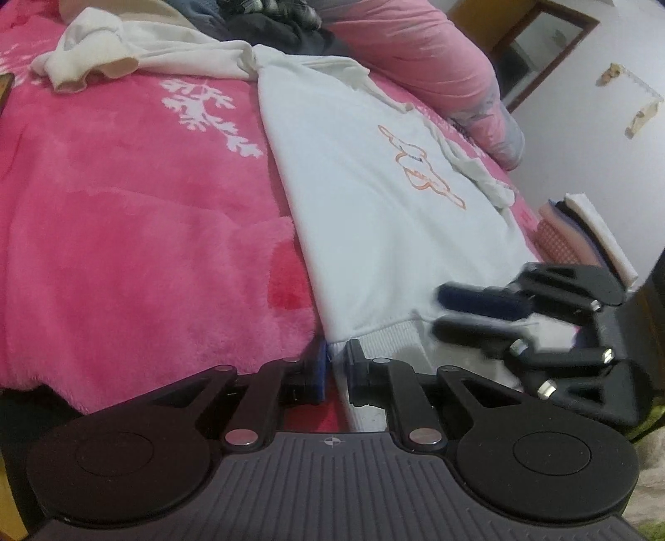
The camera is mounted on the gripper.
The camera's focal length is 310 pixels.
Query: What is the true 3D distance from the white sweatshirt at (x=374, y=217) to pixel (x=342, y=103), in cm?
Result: ~25.0cm
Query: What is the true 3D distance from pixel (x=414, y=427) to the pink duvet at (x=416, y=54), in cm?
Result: ~83.7cm
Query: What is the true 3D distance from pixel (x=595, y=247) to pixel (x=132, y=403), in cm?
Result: ~79.8cm
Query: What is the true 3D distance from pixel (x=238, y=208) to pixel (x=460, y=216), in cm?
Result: ~30.1cm
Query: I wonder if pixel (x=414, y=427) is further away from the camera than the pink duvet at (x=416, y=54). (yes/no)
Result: No
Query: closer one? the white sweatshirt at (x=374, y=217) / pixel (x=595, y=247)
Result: The white sweatshirt at (x=374, y=217)
